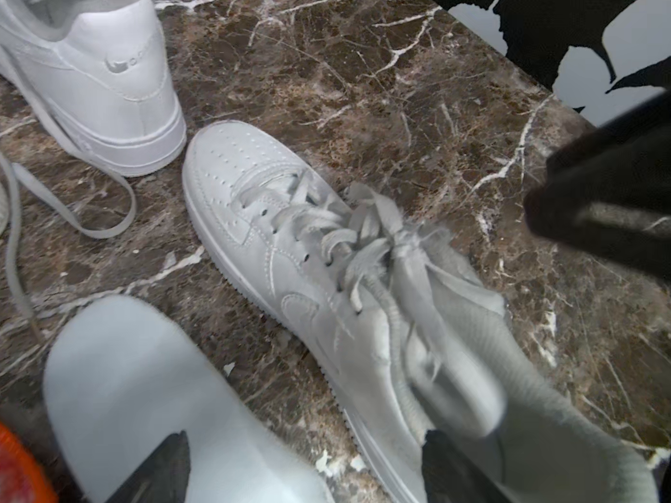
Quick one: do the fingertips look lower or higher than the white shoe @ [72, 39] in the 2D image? lower
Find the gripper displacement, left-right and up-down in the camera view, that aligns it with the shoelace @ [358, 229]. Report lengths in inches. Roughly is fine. right: 1, up: 1
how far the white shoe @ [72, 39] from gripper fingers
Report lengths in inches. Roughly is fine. 8
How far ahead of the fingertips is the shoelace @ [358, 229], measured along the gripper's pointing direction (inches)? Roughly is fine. 4
